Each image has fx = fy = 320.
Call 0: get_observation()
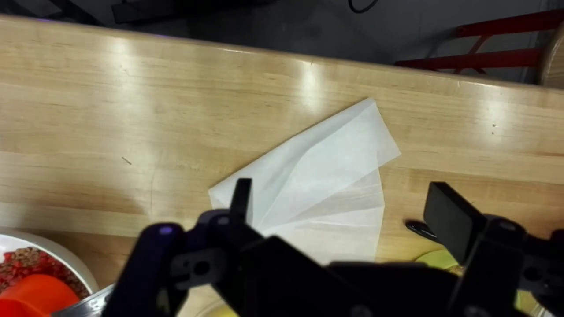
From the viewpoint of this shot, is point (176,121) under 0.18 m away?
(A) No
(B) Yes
A
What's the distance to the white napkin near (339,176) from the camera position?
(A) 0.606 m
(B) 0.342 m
B
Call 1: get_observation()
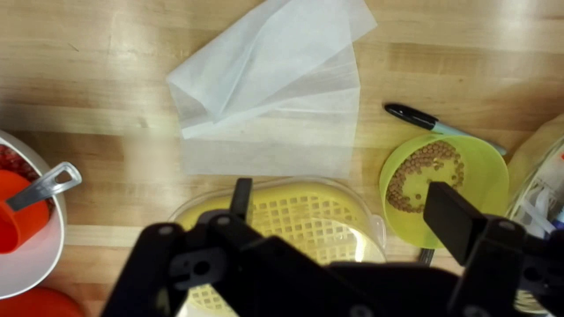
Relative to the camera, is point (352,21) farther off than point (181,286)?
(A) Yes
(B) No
A
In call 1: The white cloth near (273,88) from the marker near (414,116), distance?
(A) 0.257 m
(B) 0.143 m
B
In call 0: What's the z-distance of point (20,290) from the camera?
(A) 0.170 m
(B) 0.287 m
B
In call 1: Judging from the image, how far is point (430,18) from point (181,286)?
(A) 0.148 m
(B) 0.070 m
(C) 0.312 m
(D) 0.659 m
C
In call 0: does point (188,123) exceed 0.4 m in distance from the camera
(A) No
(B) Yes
A
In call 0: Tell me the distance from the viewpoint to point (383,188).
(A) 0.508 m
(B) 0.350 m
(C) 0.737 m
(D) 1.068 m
B
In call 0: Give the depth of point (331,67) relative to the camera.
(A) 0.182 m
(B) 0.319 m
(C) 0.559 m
B
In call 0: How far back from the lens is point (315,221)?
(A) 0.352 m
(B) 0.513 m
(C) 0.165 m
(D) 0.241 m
A
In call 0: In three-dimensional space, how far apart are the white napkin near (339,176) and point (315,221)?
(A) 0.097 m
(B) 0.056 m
B
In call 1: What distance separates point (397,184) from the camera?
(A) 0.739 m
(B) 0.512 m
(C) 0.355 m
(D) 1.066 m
C
